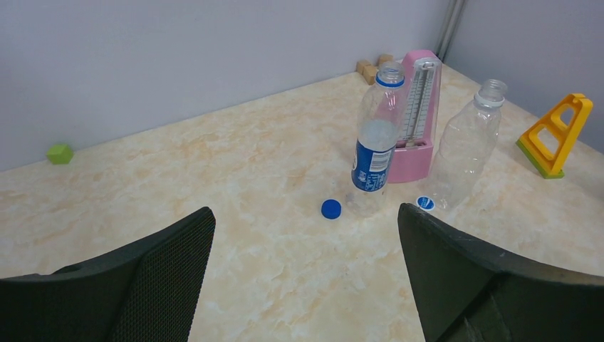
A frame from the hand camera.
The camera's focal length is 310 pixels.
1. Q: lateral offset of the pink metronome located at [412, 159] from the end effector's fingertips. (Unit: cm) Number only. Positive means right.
16.8
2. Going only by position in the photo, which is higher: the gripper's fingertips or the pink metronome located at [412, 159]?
the pink metronome located at [412, 159]
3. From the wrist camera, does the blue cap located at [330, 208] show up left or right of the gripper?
right
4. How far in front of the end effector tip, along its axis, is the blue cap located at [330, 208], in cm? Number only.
17.9
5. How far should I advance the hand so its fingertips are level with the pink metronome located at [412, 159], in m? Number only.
0.252
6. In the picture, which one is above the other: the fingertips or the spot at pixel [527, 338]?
the fingertips
